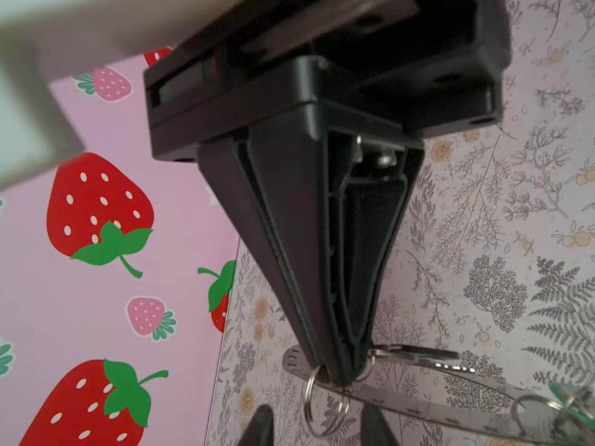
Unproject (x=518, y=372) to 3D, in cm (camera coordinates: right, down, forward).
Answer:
(20.5, 13.0, 28.6)

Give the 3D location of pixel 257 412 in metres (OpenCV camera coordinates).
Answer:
(-0.011, 0.049, 0.090)

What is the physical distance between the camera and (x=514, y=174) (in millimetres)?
342

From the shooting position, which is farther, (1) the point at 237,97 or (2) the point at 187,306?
(2) the point at 187,306

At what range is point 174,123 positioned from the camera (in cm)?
10.2

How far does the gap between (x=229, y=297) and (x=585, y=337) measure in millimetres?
633

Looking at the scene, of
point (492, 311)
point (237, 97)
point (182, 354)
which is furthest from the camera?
point (182, 354)

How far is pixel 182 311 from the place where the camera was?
677 mm

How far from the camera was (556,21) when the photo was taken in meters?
0.357

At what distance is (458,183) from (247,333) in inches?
17.46

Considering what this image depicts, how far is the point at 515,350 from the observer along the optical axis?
293mm

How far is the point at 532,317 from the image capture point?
0.955 ft

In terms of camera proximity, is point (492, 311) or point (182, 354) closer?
point (492, 311)

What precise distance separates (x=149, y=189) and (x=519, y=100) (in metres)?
0.639

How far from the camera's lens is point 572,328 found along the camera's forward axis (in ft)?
0.875

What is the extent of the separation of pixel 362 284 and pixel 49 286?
2.010 feet

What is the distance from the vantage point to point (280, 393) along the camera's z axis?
1.673ft

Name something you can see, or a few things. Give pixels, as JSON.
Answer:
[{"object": "keyring", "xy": [448, 413]}]
